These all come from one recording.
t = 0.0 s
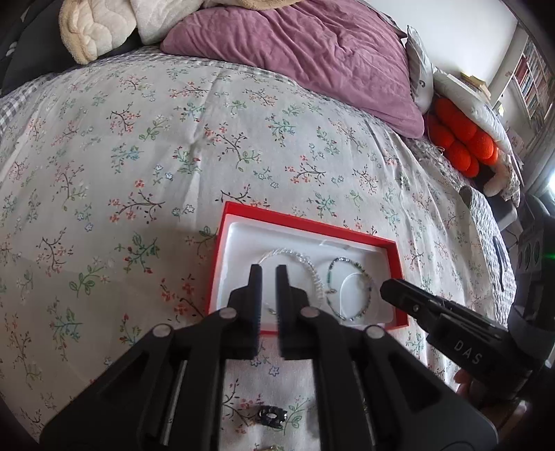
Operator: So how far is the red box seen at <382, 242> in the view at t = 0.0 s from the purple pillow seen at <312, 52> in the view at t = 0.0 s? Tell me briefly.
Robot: Somewhere around 0.489 m.
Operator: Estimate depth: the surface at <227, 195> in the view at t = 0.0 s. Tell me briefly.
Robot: That's 0.225 m.
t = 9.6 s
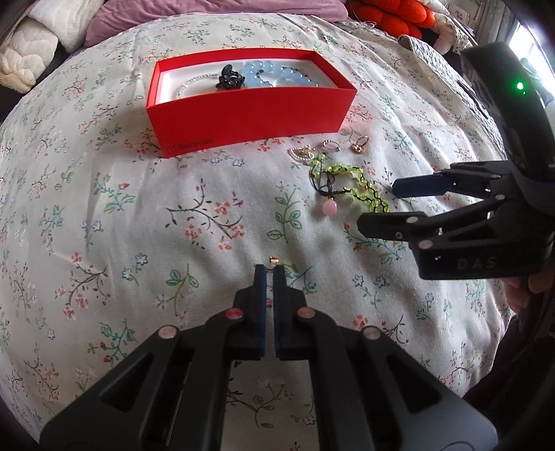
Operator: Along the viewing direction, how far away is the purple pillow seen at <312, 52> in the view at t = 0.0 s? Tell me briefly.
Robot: 0.409 m.
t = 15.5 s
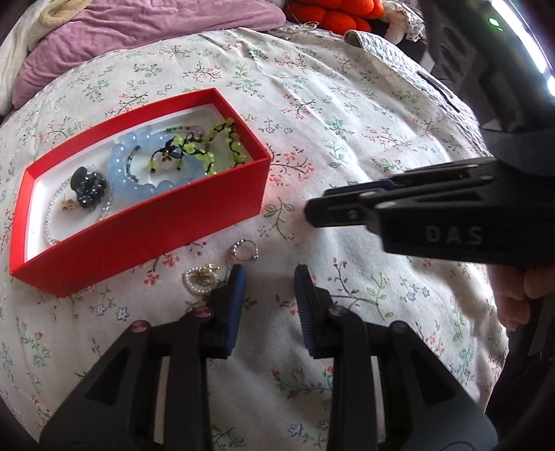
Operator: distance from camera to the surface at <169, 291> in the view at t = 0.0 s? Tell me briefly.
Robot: 0.156 m from the camera.
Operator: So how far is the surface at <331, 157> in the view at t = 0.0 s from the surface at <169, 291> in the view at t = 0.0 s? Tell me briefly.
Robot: Roughly 0.284 m in a straight line.
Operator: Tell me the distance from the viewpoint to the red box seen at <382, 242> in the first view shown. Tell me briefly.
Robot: I'd estimate 0.198 m.
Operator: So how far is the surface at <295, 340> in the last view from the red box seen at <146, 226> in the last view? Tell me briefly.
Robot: Straight line: 0.104 m.
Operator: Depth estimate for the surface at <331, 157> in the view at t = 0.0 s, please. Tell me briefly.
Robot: It's roughly 0.311 m from the lens.
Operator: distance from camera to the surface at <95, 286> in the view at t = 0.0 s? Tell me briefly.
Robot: It's roughly 0.130 m from the lens.
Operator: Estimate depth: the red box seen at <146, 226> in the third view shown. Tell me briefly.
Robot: Around 0.098 m.
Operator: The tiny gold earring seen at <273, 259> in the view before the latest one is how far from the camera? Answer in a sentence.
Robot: The tiny gold earring seen at <273, 259> in the view before the latest one sits about 0.140 m away.
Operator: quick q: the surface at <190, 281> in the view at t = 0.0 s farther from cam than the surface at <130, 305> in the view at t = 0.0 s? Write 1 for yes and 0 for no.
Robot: 1
